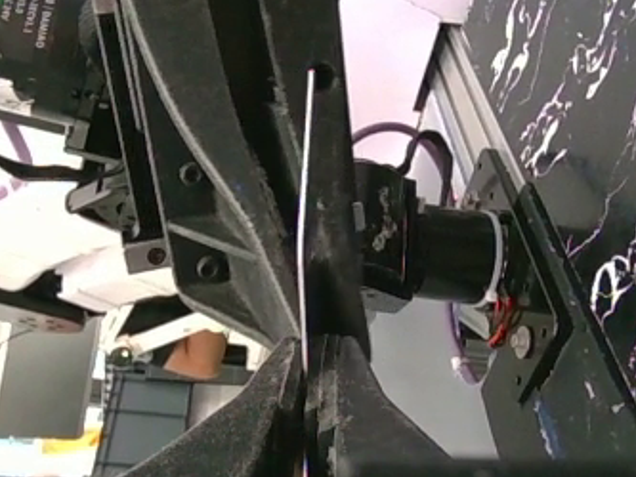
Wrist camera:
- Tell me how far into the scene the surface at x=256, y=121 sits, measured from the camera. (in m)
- 0.200 meters
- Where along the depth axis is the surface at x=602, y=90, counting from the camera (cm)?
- 40.2 centimeters
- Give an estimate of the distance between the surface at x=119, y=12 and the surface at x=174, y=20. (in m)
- 0.022 meters
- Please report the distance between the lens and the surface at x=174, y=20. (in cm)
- 19.9 centimeters
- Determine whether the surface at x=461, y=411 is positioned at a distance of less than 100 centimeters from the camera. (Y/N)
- Y
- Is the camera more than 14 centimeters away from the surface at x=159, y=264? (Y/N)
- Y
